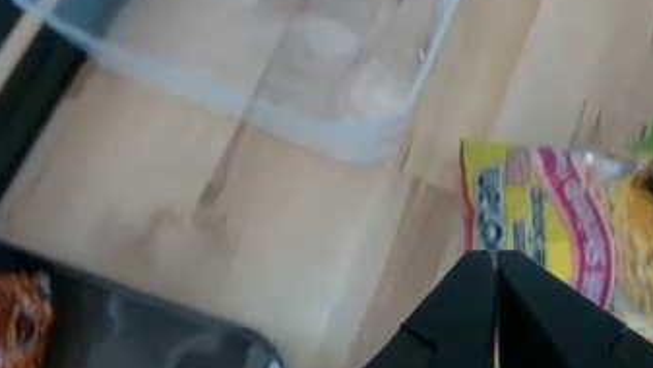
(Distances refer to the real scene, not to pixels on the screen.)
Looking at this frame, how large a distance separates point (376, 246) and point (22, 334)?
0.166 metres

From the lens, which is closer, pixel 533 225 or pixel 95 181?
pixel 533 225

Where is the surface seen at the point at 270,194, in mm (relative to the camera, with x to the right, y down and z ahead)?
(-28, 5, 346)

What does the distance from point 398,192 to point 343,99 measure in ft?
0.204

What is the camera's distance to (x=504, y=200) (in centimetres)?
29.9

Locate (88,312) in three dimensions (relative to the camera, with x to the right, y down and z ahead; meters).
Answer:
(-0.116, 0.064, 0.337)

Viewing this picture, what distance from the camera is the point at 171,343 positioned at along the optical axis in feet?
1.082

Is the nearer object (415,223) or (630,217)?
(630,217)

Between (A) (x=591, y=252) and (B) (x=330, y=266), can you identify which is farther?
(B) (x=330, y=266)

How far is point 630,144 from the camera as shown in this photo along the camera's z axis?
33.2 cm

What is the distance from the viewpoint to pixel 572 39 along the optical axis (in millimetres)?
353

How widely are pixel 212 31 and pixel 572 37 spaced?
0.212m

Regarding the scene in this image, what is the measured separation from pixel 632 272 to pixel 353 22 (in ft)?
0.686

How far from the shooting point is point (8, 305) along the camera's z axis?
0.997ft

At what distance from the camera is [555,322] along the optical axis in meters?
0.073

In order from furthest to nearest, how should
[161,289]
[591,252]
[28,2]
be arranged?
[161,289] > [28,2] > [591,252]

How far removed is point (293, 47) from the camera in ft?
1.212

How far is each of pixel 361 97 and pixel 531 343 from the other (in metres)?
0.288

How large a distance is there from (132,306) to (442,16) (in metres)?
0.232

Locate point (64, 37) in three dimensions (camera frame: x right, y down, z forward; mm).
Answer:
(-141, -81, 372)

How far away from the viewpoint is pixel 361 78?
360mm

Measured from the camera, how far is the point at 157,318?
334 millimetres

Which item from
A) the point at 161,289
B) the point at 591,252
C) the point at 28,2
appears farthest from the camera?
the point at 161,289
